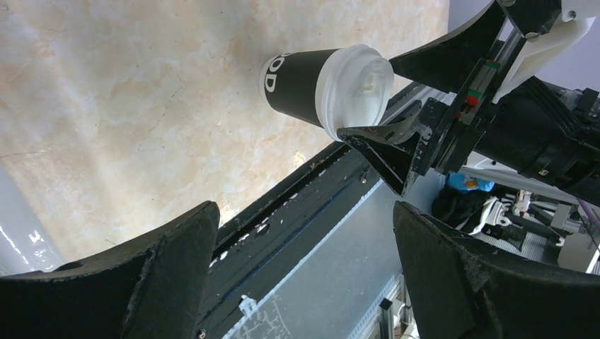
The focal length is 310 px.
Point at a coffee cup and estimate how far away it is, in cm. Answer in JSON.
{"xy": [300, 85], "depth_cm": 28.4}
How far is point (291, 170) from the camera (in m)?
0.419
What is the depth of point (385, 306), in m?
0.809
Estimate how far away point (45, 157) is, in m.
0.218
